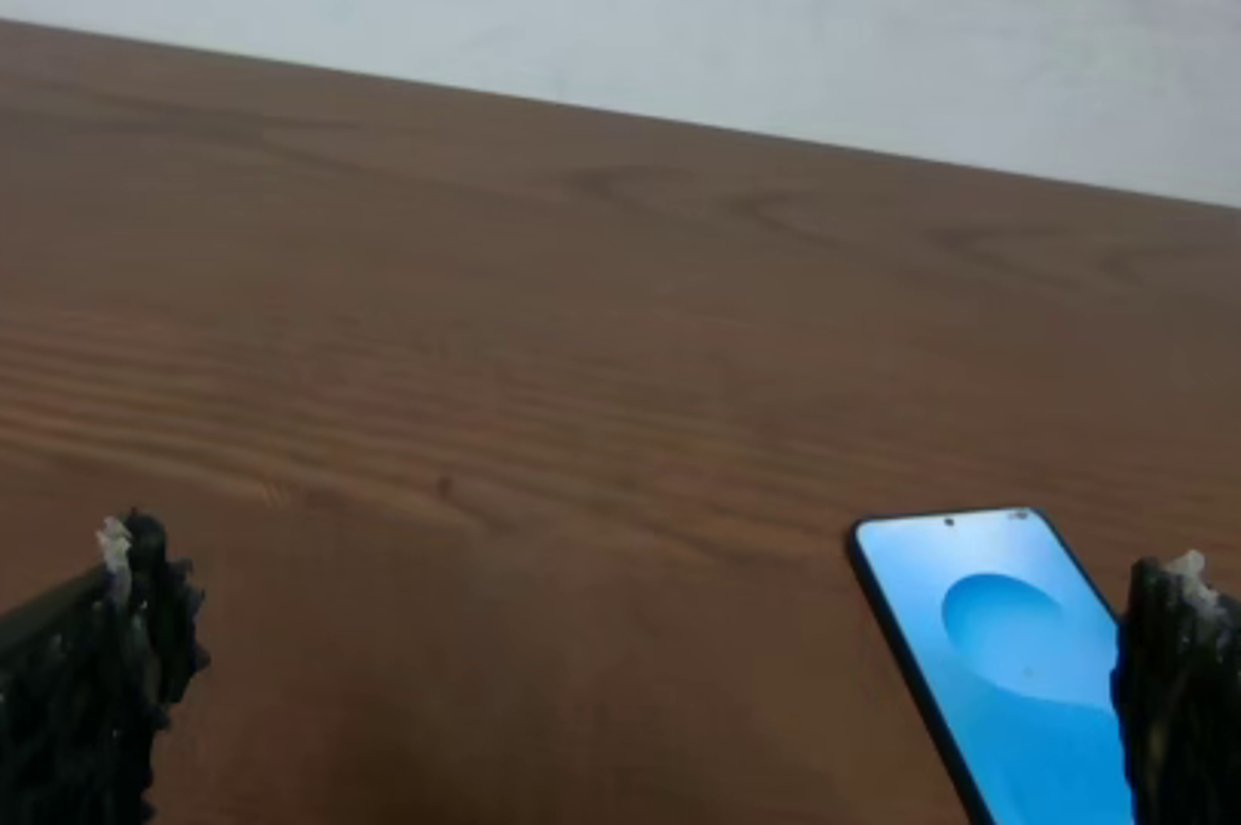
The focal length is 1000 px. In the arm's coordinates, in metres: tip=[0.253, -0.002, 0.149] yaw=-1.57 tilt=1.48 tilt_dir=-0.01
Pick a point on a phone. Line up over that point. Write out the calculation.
Phone: at (997, 621)
Where the gripper would land: below the image
Gap right in the image ≈ 0.127 m
Gap up in the image ≈ 0.141 m
Image right, in the arm's axes = (cos(yaw), sin(yaw)) = (cos(-1.57), sin(-1.57)) = (0.001, -1.000)
Image up, in the arm's axes = (-sin(yaw), cos(yaw)) = (1.000, 0.001)
Move = gap right × image right + gap up × image up = 0.127 × (0.001, -1.000) + 0.141 × (1.000, 0.001) = (0.141, -0.127) m
Target = tip + move = (0.253, -0.002) + (0.141, -0.127) = (0.394, -0.129) m
Length of the move = √(0.141² + (-0.127)²) = 0.190 m
Lined up before the move (within 0.02 m)? 0.190 ≥ 0.02, so no
